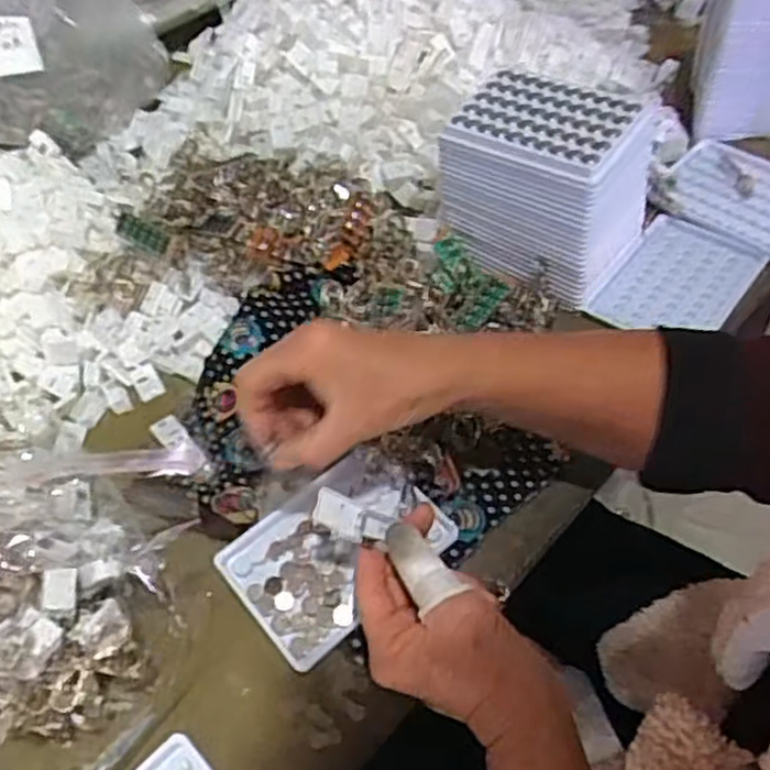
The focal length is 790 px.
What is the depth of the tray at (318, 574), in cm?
50.3
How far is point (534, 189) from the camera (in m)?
0.55
